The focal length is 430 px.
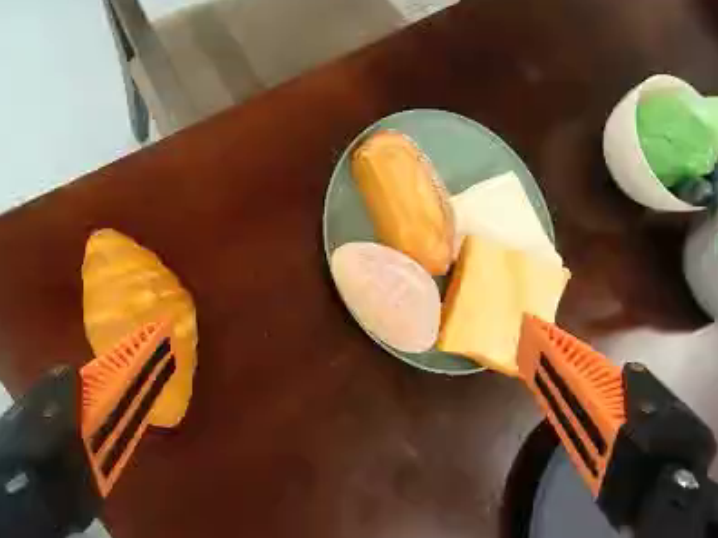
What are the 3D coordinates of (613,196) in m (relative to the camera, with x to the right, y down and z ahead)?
(0.318, -0.092, 0.542)

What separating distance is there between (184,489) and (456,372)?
23.9cm

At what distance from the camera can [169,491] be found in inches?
12.51

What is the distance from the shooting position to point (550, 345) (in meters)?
0.16

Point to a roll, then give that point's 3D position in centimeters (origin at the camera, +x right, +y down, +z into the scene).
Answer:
(403,198), at (3.7, -6.1, 36.2)

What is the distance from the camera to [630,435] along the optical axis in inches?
4.65

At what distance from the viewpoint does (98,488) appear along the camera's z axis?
0.12 metres

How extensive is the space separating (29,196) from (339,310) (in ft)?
3.05

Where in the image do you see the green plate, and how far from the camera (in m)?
(443, 136), 0.442 m

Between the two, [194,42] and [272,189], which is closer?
[272,189]

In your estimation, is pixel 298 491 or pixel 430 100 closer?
pixel 298 491

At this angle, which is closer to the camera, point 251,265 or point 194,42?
point 251,265

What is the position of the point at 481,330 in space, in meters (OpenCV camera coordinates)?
(0.109, 0.054, 0.395)

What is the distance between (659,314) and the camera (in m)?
0.54

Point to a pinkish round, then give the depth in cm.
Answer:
(385, 297), 34.2 cm

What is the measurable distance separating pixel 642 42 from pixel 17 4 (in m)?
1.34

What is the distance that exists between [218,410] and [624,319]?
0.46m

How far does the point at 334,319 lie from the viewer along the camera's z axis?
1.258 ft

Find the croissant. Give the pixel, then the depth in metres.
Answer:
(122, 287), 0.286 metres

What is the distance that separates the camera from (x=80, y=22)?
1.02 metres

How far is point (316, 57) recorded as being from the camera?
0.73m
